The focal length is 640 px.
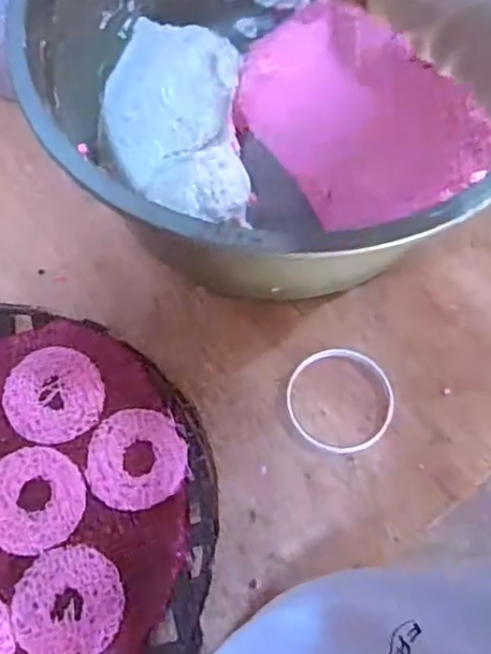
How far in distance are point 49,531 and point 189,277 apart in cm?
24.7

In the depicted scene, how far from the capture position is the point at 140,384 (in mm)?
537

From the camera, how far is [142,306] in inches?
23.11

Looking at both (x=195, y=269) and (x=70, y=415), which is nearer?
(x=70, y=415)

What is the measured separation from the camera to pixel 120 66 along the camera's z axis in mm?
636

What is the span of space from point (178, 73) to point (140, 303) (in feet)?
0.70

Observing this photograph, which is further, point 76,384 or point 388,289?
point 388,289

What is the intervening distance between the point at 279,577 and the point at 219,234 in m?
0.27

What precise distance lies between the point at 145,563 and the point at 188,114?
0.38m

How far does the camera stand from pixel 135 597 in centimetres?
48.0

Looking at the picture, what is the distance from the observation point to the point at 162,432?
0.52m

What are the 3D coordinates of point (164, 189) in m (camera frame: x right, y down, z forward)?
(-0.070, -0.119, 0.559)

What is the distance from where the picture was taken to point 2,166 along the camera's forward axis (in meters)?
0.64

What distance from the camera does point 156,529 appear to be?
496 millimetres

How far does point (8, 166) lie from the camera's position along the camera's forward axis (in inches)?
24.95

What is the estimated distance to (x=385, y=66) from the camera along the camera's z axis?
21.00 inches

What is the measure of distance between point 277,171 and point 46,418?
1.095 ft

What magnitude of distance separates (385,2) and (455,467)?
0.35 meters

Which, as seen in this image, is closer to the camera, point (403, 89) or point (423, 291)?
point (403, 89)

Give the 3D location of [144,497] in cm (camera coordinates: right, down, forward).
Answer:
(-8.0, 13.5, 50.3)

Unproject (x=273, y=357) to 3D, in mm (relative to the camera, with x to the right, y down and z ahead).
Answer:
(24, 27, 568)
